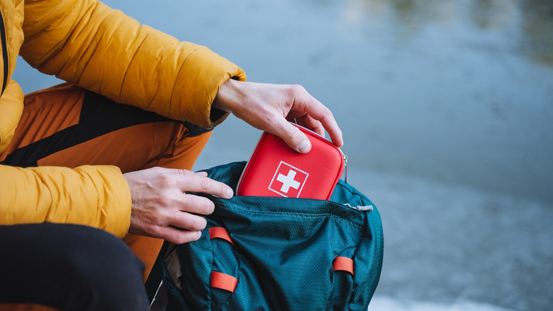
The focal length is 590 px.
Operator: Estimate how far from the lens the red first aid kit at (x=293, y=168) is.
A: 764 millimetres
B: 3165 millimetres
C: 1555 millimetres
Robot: A: 764 millimetres
